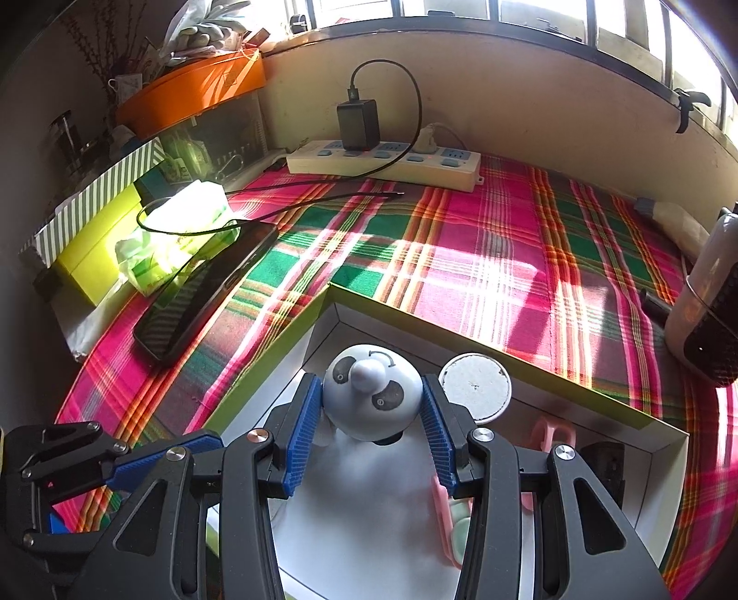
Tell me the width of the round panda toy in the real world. 41 mm
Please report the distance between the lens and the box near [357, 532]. 105 mm
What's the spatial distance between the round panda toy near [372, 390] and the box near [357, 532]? 75 mm
